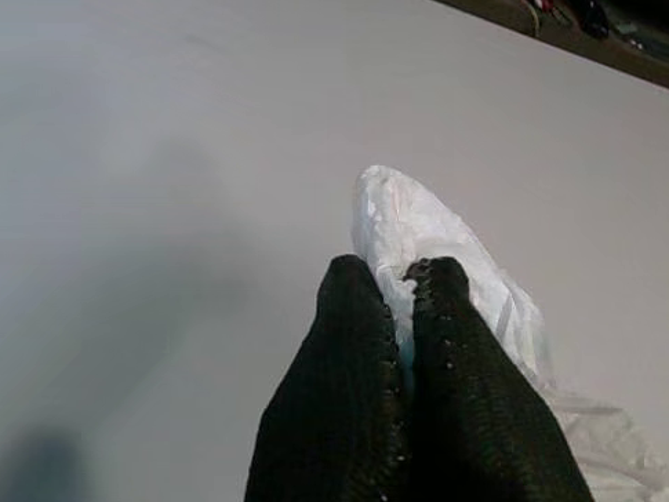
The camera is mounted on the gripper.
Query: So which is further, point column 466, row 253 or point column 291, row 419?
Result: Point column 466, row 253
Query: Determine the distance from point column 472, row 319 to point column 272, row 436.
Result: About 3.0 cm
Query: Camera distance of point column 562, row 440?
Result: About 6.1 cm
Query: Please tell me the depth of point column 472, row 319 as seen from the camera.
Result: About 7.3 cm
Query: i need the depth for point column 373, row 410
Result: About 6.1 cm
